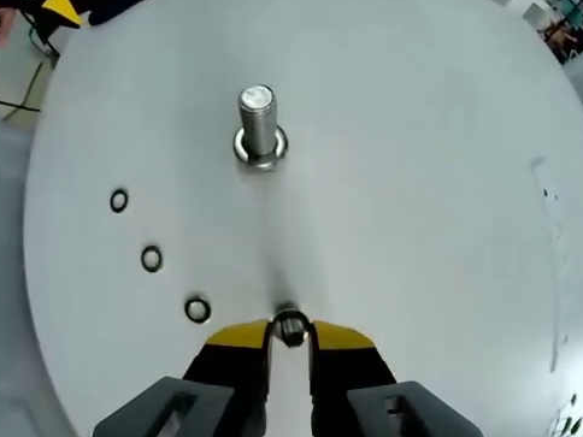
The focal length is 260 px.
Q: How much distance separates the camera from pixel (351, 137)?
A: Around 7.4 in
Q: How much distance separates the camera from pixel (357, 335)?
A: Around 3.6 in
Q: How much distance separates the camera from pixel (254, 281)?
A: Around 6.4 in
